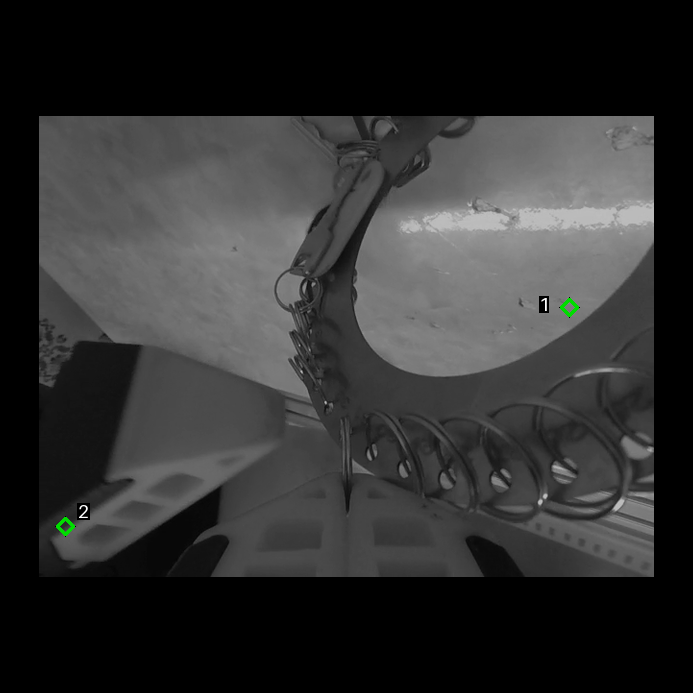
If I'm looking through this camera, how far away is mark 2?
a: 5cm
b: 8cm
b

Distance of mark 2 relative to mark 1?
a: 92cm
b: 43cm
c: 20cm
c

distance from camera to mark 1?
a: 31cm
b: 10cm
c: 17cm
c

